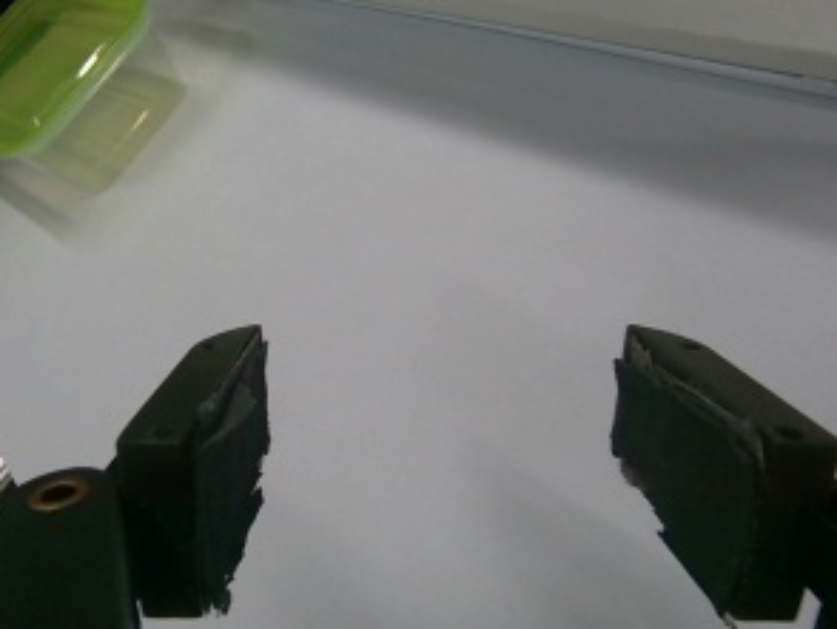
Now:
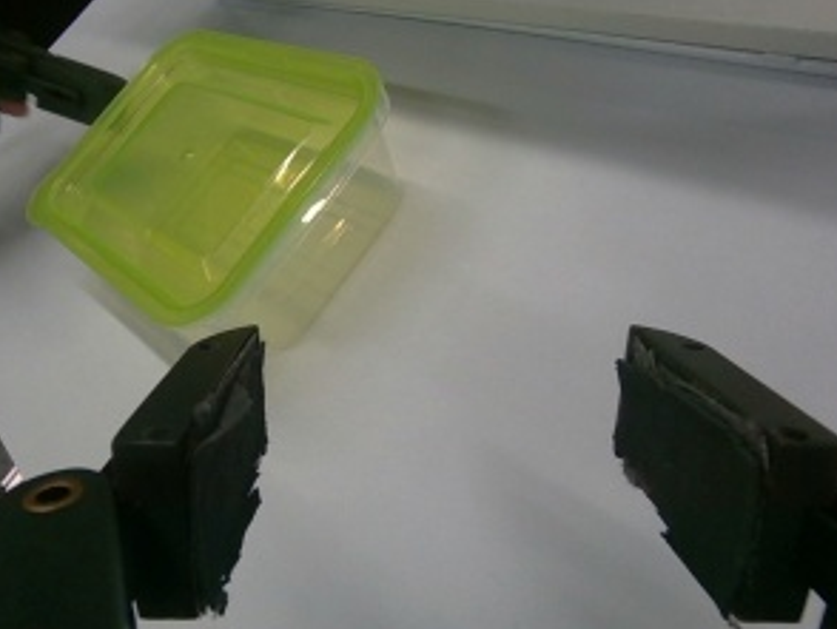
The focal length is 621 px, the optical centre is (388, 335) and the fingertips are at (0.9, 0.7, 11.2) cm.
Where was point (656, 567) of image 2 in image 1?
[648, 568]
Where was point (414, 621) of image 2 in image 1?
[404, 621]
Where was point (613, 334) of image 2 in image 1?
[607, 333]
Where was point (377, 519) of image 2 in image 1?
[367, 513]
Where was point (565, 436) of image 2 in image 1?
[556, 434]
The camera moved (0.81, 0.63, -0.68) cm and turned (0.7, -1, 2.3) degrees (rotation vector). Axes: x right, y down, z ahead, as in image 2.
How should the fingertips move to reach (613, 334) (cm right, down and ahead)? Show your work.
Match in image 1: (607, 333)
Lens distortion: small
Corrected for the turn = (607, 333) rotated by (-0.7, 1, -2.3) degrees = (619, 332)
Disparity in x = 619 - 613 = 6 px, too small to triangulate
Estimated depth ≈ 17.9 cm
Right of the camera = (x - centre x) × depth / focal length = (613 - 388) × 17.9 / 621 = 6.5 cm
Down from the camera = (y - centre y) × depth / focal length = (334 - 335) × 17.9 / 621 = 0.0 cm
From the fingertips = (right, down, depth) - fingertips = (6.5, 0.0, 17.9) - (0.9, 0.7, 11.2) = (5.6, -0.7, 6.7) cm
If I closed now, would that point be between the fingertips? no
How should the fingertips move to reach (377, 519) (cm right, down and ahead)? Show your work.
Match in image 1: (367, 513)
Lens distortion: small
Corrected for the turn = (367, 513) rotated by (-0.7, 1, -2.3) degrees = (385, 522)
Disparity in x = 385 - 377 = 8 px, too small to triangulate
Estimated depth ≈ 18.6 cm
Right of the camera = (x - centre x) × depth / focal length = (377 - 388) × 18.6 / 621 = -0.3 cm
Down from the camera = (y - centre y) × depth / focal length = (519 - 335) × 18.6 / 621 = 5.5 cm
From the fingertips = (right, down, depth) - fingertips = (-0.3, 5.5, 18.6) - (0.9, 0.7, 11.2) = (-1.2, 4.8, 7.4) cm
If I closed now, would that point be between the fingertips? no
